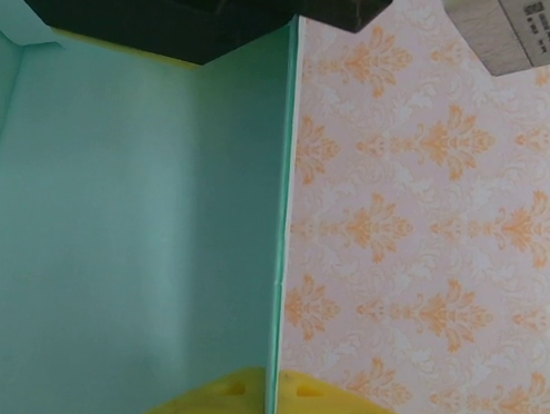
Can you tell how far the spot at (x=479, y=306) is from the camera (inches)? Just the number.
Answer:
13.8
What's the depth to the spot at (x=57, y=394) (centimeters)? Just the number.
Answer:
15.4
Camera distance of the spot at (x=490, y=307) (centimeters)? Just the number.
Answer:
34.8
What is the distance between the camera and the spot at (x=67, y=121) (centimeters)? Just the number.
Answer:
17.3
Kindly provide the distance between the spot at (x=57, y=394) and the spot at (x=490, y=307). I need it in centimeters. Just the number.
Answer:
32.0
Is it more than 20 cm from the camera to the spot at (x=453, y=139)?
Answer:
yes
